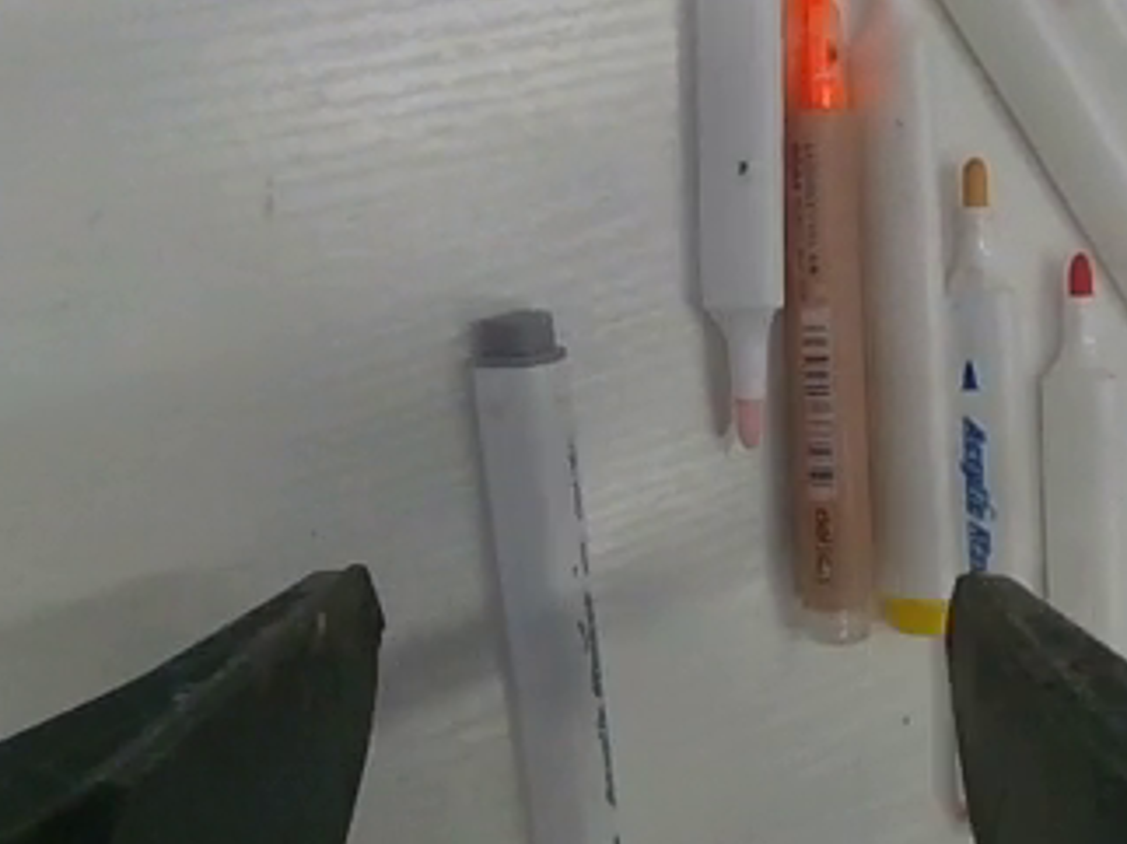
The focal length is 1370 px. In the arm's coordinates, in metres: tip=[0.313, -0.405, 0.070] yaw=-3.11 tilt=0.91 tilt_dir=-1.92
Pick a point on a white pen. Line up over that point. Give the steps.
White pen: pixel (519, 379)
Where the gripper would land: (528, 545)
Offset right in the image ≈ -0.001 m
Offset up in the image ≈ 0.024 m
Image right, in the arm's axes = (cos(yaw), sin(yaw)) = (cos(-3.11), sin(-3.11)) = (-1.000, -0.032)
Image up, in the arm's axes = (-sin(yaw), cos(yaw)) = (0.032, -1.000)
Move = offset right × image right + offset up × image up = -0.001 × (-1.000, -0.032) + 0.024 × (0.032, -1.000) = (0.002, -0.024) m
Goal = tip + move = (0.313, -0.405) + (0.002, -0.024) = (0.315, -0.429) m
Distance to move = √(0.002² + (-0.024)²) = 0.024 m
Already lined up (within 0.02 m)? 0.024 ≥ 0.02, so no
